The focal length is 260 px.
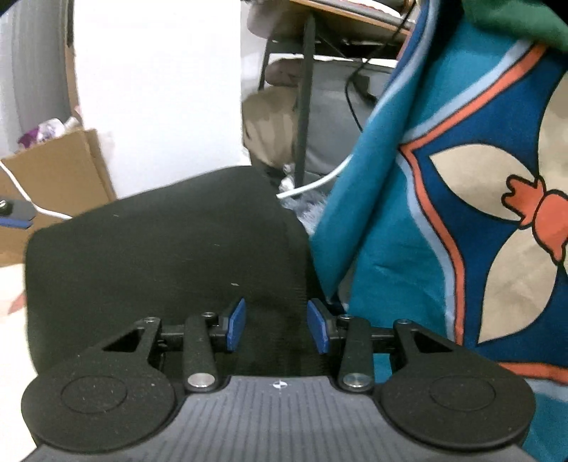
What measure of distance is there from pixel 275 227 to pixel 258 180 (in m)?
0.075

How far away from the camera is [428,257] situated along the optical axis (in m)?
0.145

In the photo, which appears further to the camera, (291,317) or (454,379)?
(291,317)

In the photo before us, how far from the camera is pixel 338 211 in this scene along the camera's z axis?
0.229 m

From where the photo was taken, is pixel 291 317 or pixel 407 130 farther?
pixel 291 317

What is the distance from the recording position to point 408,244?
160 mm

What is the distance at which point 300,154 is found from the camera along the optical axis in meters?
0.497

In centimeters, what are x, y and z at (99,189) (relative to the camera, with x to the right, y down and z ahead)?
(-26.8, -7.7, 31.9)

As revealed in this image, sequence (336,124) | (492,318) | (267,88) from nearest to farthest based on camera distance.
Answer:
1. (492,318)
2. (336,124)
3. (267,88)

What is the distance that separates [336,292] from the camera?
0.255 meters

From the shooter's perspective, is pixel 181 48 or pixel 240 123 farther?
pixel 240 123

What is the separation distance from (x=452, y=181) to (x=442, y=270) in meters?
0.053

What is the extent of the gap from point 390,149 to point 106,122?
351 millimetres

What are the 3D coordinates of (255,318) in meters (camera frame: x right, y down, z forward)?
(-0.020, 0.060, 0.202)

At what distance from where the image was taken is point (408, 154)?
15.2 cm

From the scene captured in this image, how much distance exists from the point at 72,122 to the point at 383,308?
52.1cm

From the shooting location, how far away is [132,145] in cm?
31.0

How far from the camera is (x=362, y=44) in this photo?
1.621 ft

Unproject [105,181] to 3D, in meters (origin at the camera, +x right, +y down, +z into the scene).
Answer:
(-0.256, -0.086, 0.317)

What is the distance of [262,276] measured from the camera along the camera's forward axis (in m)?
0.229

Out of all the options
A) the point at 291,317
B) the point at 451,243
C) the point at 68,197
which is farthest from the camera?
the point at 68,197

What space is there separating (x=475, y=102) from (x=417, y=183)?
6.4 cm

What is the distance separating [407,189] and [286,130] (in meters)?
0.458
